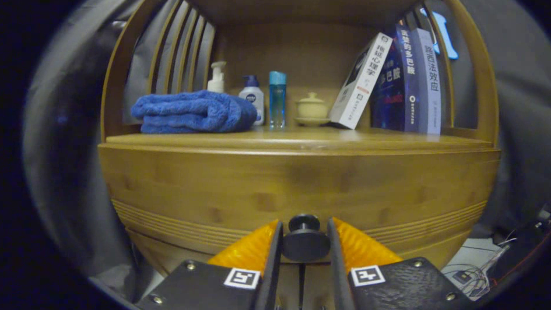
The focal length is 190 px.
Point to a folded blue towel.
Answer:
[193, 112]

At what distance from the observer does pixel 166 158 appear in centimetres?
15.6

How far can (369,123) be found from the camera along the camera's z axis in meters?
0.468

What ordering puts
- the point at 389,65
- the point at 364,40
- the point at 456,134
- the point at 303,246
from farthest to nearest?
the point at 364,40 → the point at 389,65 → the point at 456,134 → the point at 303,246

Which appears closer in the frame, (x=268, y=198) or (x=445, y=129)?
(x=268, y=198)

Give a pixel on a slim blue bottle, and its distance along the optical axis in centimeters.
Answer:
(277,98), 41.3 centimeters

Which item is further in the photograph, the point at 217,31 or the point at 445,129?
the point at 217,31

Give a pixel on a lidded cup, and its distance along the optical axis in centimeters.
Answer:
[312, 107], 38.5 centimeters

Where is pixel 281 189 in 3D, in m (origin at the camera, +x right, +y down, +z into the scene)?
(0.004, 0.032, 0.150)

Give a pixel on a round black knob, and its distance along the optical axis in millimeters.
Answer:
[305, 239], 121 millimeters

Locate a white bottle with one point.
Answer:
(252, 96)

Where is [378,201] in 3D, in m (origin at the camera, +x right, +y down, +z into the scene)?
(0.088, 0.048, 0.144)

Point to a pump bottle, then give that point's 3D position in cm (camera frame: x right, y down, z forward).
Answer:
[217, 78], at (-15.2, -21.4, 42.6)

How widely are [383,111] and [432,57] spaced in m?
0.193

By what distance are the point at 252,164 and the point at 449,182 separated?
19.5cm

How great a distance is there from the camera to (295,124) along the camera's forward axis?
0.448m

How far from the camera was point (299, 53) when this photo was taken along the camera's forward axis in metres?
0.464

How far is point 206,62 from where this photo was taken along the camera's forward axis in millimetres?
461

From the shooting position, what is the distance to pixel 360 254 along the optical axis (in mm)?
85

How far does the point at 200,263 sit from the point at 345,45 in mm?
611

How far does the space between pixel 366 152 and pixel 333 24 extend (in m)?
0.551

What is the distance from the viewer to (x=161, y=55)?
265 millimetres

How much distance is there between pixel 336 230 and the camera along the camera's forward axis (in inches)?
4.69
